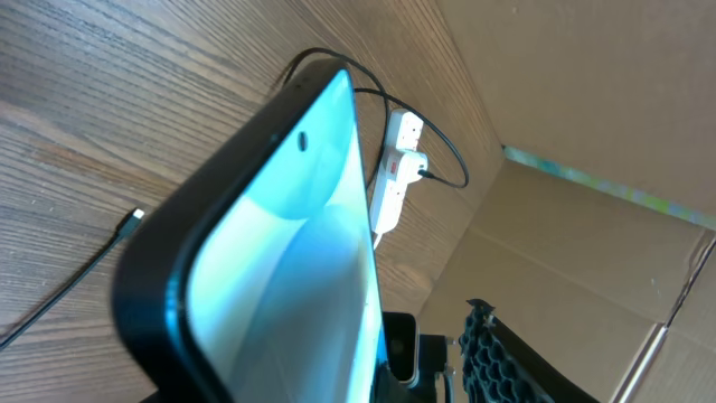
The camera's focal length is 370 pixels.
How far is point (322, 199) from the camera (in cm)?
7.2
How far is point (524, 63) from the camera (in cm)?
56.4
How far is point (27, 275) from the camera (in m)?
0.299
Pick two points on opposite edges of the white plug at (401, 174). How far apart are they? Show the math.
Physical size: about 20.1 cm
Edge pixels: (388, 231), (415, 115)
Size in the image = sqrt((415 - 388)^2 + (231 - 115)^2) = 119 px
